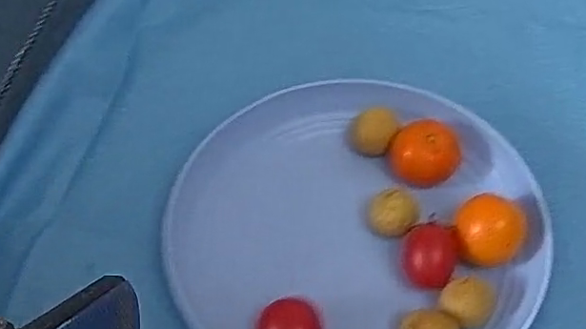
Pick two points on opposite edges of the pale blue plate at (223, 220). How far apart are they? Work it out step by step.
True span ≈ 19.5 cm
Edge pixels: (160, 246), (553, 246)
Apparent span = 553 - 160 = 393 px
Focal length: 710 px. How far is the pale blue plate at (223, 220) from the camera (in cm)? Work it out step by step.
Distance from the camera = focal length * true span / apparent span = 710 * 19.5 / 393 = 35.2 cm
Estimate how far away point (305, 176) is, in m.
0.387
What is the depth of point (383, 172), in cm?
39.3
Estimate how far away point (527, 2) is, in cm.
49.5
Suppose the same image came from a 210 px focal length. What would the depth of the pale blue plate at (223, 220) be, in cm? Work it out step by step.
Distance from the camera = focal length * true span / apparent span = 210 * 19.5 / 393 = 10.4 cm
